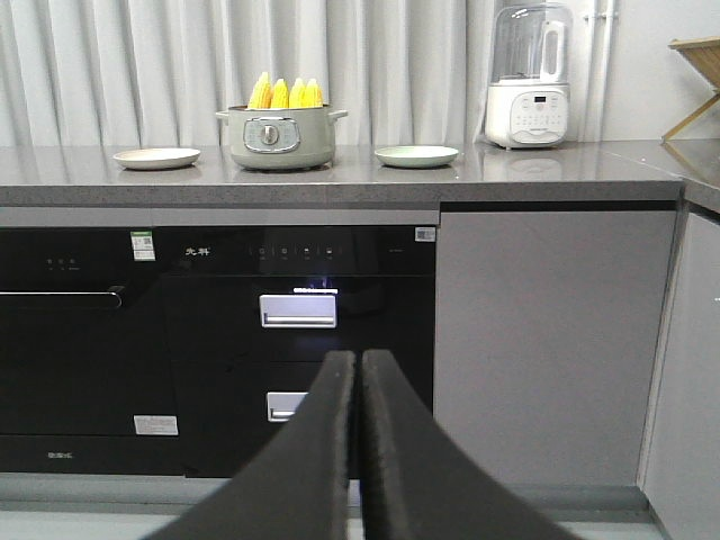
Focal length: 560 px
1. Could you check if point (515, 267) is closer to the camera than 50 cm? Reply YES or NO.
NO
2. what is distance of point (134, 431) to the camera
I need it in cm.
Around 133.0 cm
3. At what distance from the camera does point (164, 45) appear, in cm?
Around 167.2 cm
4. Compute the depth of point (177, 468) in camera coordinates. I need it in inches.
Around 53.7 in
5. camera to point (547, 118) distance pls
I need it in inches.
Around 57.3 in
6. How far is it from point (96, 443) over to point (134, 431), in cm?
Around 10.3 cm
